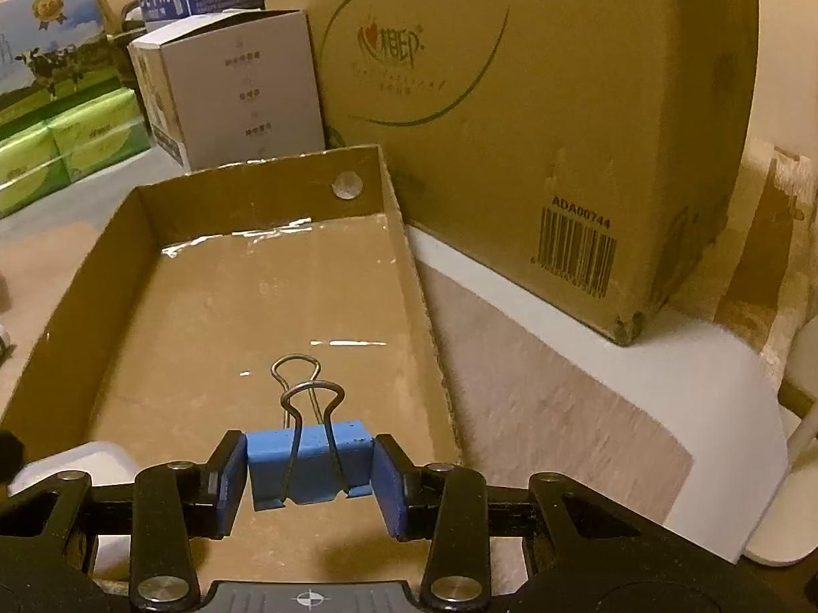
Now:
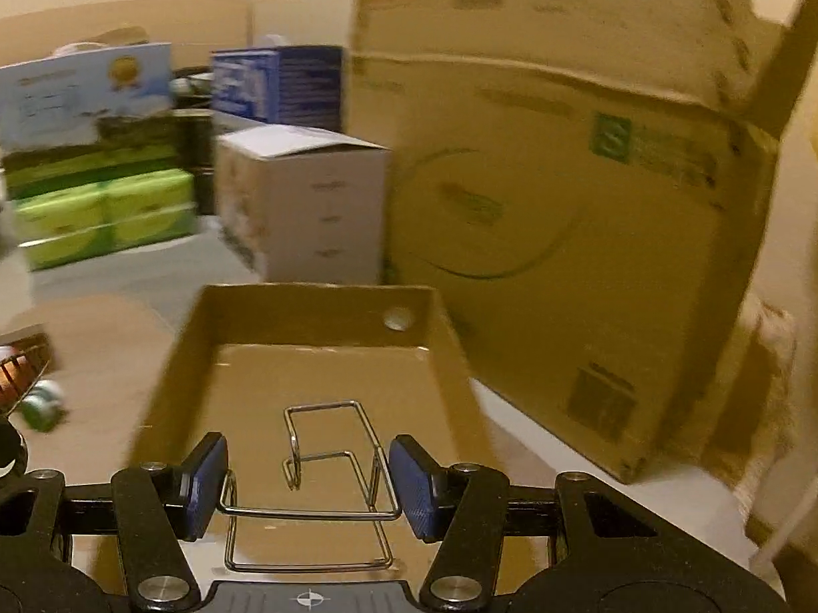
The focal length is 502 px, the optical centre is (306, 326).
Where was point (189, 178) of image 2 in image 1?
[130, 94]
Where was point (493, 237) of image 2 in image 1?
[420, 73]
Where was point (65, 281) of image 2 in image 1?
[24, 222]
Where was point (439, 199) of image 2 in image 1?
[359, 47]
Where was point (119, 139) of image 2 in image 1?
[56, 74]
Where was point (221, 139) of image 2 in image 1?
[134, 42]
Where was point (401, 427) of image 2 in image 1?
[347, 302]
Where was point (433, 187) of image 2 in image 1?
[351, 37]
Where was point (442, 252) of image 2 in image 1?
[376, 104]
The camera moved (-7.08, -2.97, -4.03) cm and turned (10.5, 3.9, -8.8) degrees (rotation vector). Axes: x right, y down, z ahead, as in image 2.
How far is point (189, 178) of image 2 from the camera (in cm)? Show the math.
In image 1: (130, 94)
Lens distortion: too large to triangulate
Depth by eye: about 68.5 cm
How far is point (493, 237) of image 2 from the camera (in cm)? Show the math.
In image 1: (420, 73)
Lens distortion: too large to triangulate
Depth by eye: about 37.2 cm
